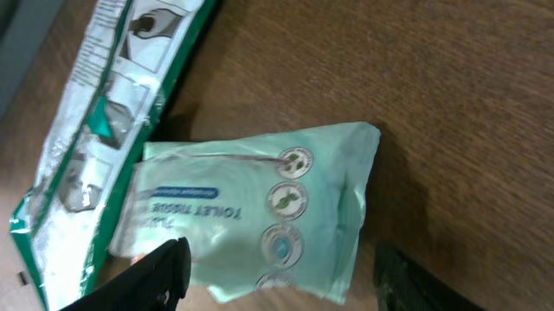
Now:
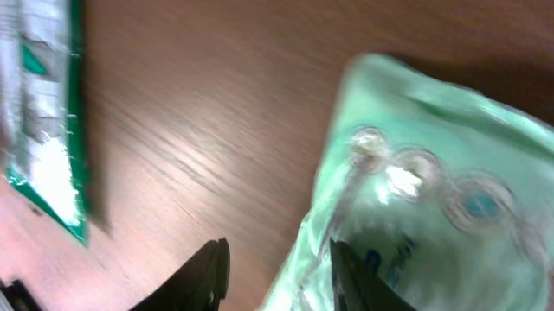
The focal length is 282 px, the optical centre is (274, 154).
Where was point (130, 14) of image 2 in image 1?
[241, 105]
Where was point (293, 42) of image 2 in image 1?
[463, 206]
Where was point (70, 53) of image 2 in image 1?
[156, 123]
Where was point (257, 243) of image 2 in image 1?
out of view
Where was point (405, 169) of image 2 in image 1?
out of view
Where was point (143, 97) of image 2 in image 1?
hidden
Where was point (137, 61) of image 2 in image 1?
hidden
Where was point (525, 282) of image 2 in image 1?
out of view
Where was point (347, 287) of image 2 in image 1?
on the gripper
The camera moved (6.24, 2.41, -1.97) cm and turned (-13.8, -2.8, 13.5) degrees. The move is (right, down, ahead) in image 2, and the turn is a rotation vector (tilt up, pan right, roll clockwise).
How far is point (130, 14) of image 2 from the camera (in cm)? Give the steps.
Same point in image 1: (241, 105)
Lens distortion: small
Corrected for the turn = (241, 105) rotated by (13.8, 2.8, -13.5) degrees = (233, 40)
Disparity in x = 233 - 130 = 103 px
Pixels from centre = 233 - 274 = -41 px
Depth = (focal length * move right - pixels from centre * move ahead) / disparity = (282 * 6.24 - (-41) * (-1.97)) / 103 = (1759.68 - 80.77) / 103 = 1678.91 / 103 = 16.3 cm
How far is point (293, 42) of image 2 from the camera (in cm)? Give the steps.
Same point in image 1: (463, 206)
Lens distortion: small
Corrected for the turn = (463, 206) rotated by (13.8, 2.8, -13.5) degrees = (484, 90)
Disparity in x = 484 - 293 = 191 px
Pixels from centre = 484 - 274 = 210 px
Depth = (focal length * move right - pixels from centre * move ahead) / disparity = (282 * 6.24 - 210 * (-1.97)) / 191 = (1759.68 - (-413.7)) / 191 = 2173.38 / 191 = 11.4 cm
